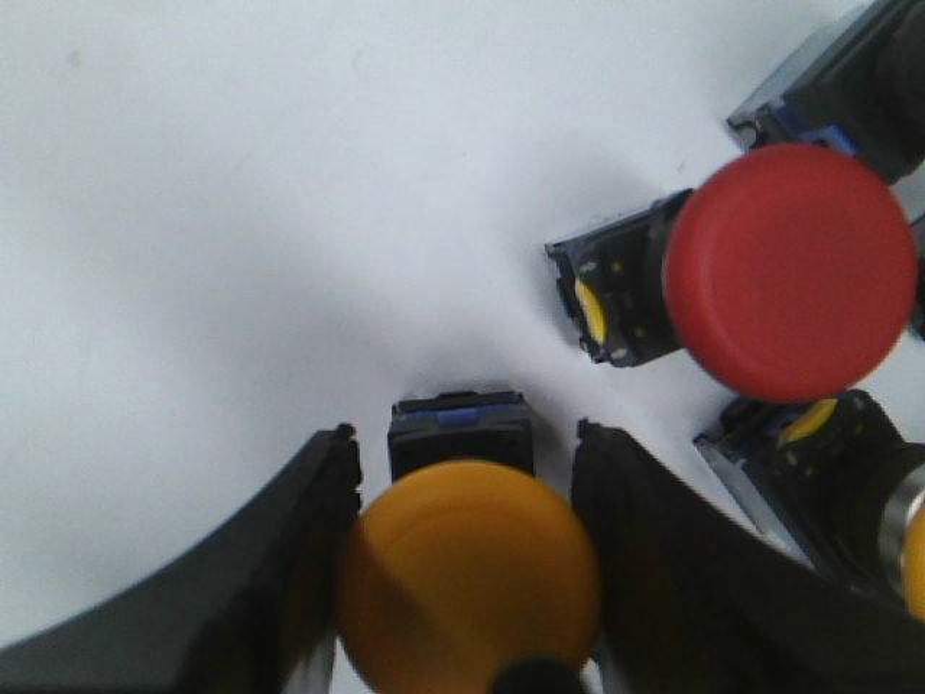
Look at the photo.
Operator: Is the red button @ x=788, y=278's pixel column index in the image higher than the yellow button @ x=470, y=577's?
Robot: yes
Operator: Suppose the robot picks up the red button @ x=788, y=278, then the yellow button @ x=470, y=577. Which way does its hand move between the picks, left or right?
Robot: left
